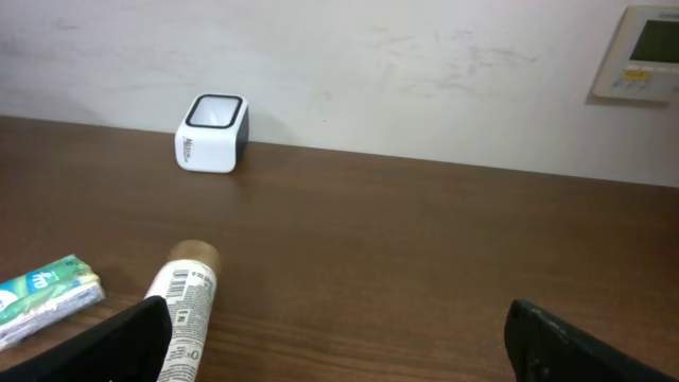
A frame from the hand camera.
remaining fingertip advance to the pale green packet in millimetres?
137 mm.
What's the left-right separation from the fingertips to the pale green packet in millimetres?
Left: 230 mm.
